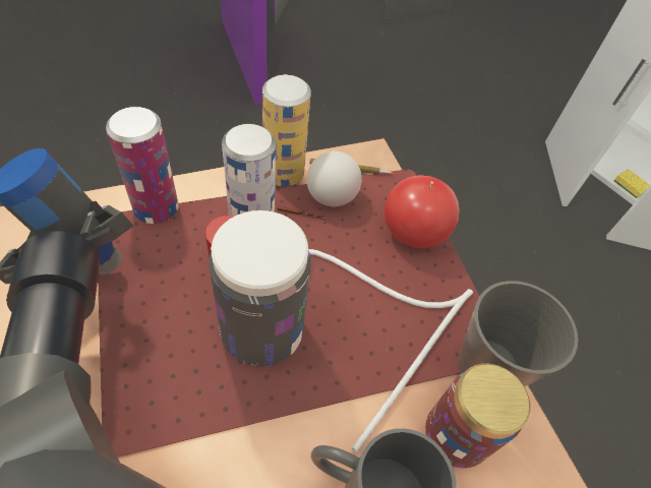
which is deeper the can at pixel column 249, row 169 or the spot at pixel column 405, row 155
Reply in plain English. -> The spot at pixel column 405, row 155 is more distant.
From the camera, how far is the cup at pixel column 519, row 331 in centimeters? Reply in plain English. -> 51.5 cm.
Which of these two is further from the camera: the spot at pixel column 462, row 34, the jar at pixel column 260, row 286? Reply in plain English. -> Farther: the spot at pixel column 462, row 34
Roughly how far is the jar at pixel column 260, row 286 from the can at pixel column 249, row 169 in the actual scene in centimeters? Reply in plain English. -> I'd say 15.5 cm.
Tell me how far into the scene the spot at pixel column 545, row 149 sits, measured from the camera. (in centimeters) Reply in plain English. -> 181.8 cm, roughly.
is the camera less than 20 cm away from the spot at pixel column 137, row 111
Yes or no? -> no
